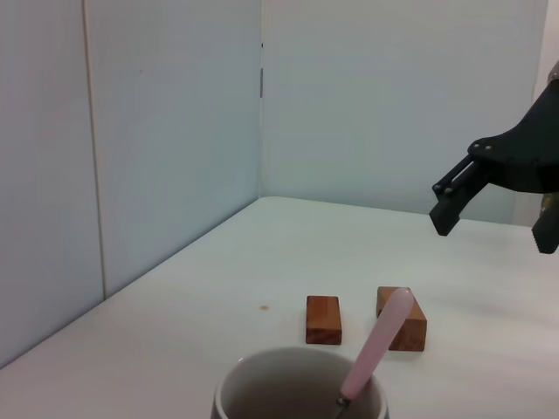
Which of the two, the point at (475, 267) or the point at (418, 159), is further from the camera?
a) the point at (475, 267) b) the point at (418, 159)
b)

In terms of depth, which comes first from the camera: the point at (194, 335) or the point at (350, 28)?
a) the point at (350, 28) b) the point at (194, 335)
b)

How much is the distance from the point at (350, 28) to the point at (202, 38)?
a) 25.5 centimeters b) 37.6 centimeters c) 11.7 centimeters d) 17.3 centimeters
a)

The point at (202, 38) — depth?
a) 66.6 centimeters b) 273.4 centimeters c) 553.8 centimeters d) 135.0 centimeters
a)

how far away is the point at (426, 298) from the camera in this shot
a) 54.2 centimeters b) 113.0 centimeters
a)

